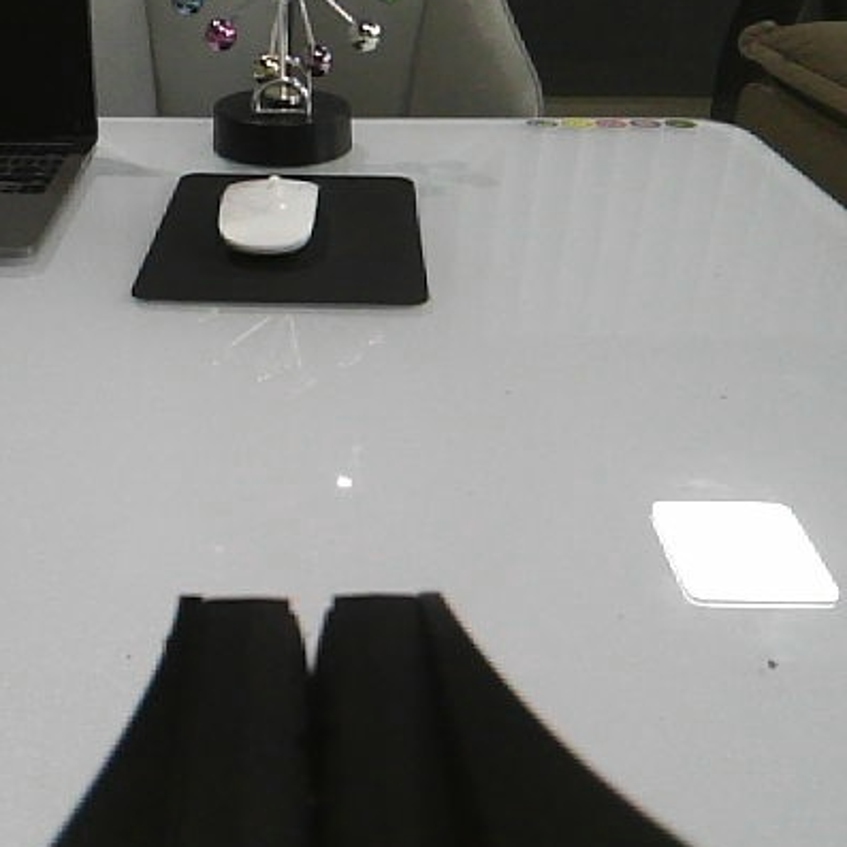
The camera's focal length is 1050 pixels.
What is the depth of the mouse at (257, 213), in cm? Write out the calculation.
Real size ≈ 5.6 cm
Edges: (221, 208), (312, 221)
Apparent size = sqrt((312 - 221)^2 + (221 - 208)^2) = 92 px
Distance = focal length * real size / apparent size = 1050 * 5.6 / 92 = 63.9 cm
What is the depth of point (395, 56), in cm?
98.9
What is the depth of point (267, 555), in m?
0.387
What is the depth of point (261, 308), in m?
0.565
